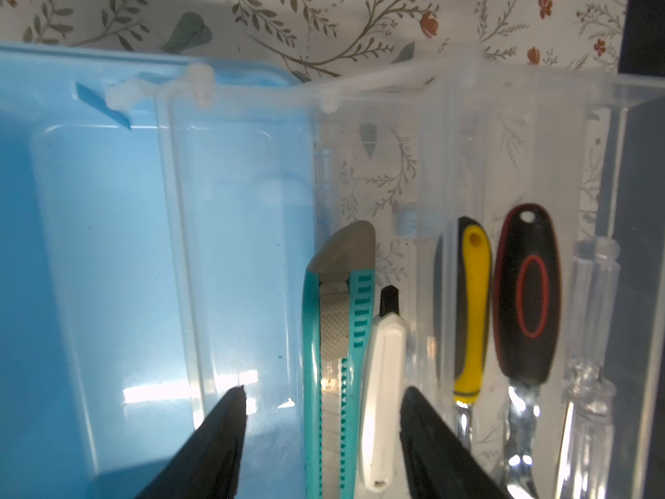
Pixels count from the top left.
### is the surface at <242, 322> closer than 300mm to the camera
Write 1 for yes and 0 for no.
1

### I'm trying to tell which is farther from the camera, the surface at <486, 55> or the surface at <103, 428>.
surface at <486, 55>

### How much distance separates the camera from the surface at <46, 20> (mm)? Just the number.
147

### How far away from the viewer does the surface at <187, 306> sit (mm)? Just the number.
188

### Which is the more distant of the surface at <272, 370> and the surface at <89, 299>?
surface at <272, 370>

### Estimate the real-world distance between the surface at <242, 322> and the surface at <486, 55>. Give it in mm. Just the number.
279

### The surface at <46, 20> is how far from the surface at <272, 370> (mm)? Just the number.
242

